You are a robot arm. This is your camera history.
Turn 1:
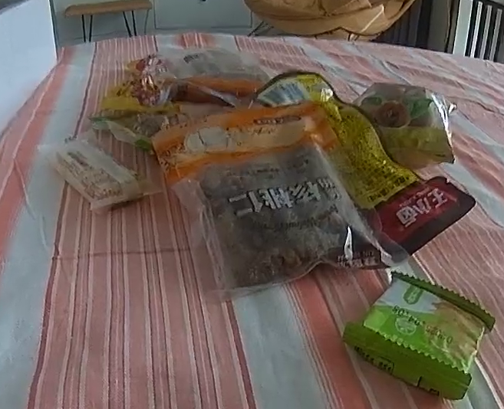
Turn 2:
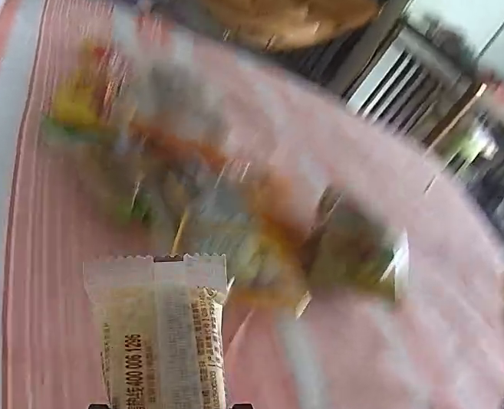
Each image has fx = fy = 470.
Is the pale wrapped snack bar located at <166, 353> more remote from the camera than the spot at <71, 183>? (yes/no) no
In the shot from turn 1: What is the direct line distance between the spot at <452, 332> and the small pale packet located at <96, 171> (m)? 0.218 m
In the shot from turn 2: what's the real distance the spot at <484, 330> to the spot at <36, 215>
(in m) 0.490 m
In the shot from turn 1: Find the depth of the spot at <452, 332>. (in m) 0.190 m
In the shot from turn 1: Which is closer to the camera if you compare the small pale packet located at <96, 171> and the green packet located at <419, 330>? the green packet
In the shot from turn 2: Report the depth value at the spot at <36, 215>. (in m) 0.251 m
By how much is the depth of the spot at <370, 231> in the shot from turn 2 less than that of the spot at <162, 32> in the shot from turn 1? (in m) 2.361 m
